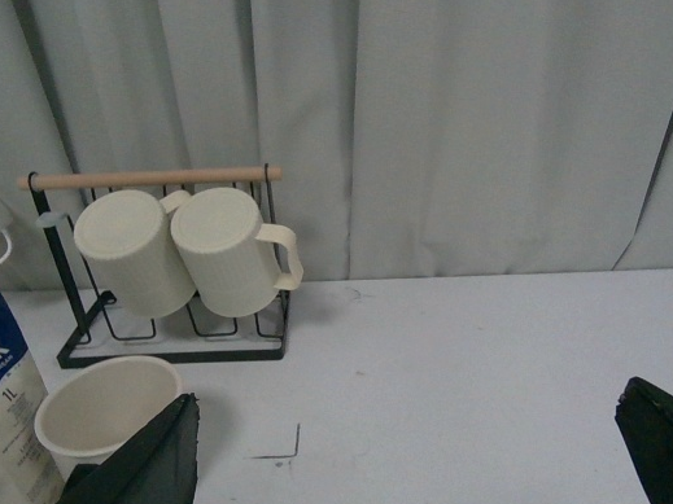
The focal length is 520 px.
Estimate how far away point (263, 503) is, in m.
0.379
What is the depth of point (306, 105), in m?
0.507
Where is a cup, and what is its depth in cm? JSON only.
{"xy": [105, 407], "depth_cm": 39.7}
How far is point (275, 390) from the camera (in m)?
0.482
